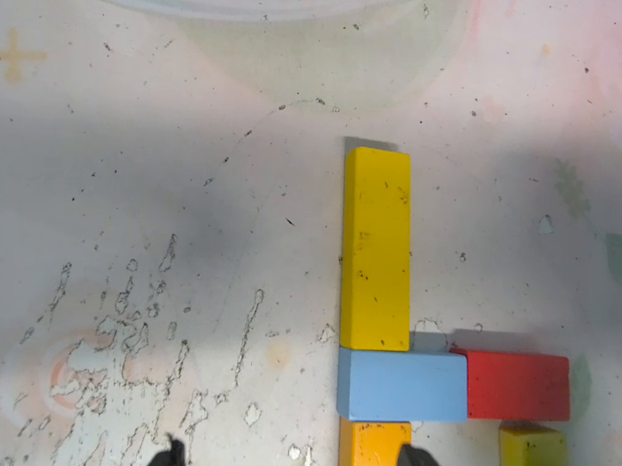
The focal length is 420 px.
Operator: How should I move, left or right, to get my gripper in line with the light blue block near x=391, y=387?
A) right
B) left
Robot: A)
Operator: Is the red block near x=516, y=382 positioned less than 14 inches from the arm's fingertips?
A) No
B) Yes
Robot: B)
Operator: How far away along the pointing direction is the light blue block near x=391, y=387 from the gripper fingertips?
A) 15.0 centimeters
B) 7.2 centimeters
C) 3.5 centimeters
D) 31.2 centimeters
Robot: B)
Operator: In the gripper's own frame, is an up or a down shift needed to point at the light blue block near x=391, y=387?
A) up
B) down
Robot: B)
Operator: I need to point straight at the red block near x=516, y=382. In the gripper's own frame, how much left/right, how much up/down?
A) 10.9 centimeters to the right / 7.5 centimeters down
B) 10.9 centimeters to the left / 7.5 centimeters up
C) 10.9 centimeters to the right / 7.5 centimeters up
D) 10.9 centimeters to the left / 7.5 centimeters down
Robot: A)
